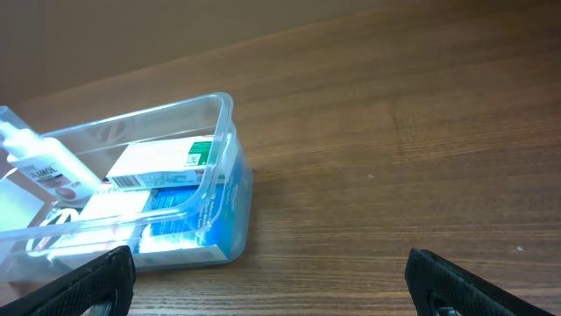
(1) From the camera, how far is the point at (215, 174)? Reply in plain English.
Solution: The camera is separated from the point at (215, 174) by 21.1 cm.
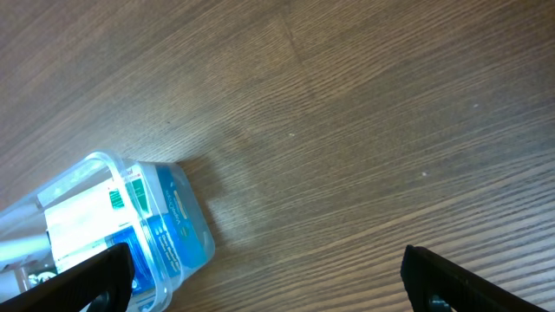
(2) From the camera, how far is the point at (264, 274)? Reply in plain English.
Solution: The camera is separated from the point at (264, 274) by 27.9 cm.
